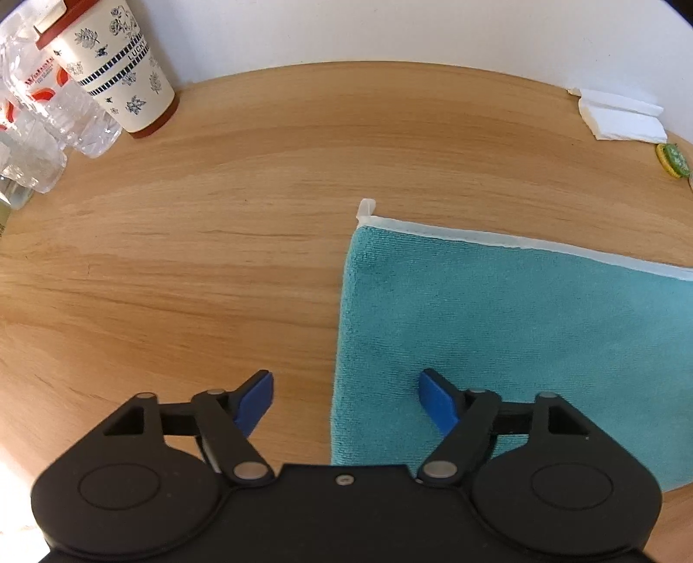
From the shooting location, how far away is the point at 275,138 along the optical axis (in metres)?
0.22

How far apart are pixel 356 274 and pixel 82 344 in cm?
23.2

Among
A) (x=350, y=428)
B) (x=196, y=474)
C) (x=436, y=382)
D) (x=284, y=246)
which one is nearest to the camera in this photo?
(x=196, y=474)

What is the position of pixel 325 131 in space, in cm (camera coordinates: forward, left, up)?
(21.8, 1.6, 12.0)

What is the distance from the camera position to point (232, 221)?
0.675 feet

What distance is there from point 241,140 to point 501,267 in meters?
0.21

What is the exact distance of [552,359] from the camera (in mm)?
150

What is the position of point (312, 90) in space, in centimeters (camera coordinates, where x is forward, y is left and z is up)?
(23.4, 2.9, 17.2)

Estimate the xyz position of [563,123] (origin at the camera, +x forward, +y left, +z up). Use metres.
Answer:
(0.200, -0.185, 0.145)

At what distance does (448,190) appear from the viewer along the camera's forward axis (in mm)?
193

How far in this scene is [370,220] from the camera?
0.609 feet

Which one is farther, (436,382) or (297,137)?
(297,137)

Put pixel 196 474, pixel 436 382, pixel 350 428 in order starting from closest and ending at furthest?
pixel 196 474 → pixel 436 382 → pixel 350 428

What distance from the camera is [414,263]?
0.17 m

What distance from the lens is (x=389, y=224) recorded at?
185 mm

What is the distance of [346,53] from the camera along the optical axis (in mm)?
234

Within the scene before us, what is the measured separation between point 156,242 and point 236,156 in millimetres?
90

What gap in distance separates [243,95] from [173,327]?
0.695 ft

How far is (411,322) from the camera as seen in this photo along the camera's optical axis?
0.546 feet

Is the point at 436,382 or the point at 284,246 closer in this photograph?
the point at 436,382

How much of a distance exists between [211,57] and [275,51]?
2.65 inches

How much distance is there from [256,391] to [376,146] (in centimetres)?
17.7
